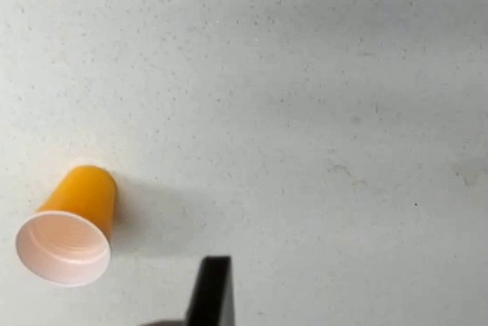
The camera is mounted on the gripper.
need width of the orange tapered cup 0.083 m.
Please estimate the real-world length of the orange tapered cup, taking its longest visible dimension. 0.121 m.
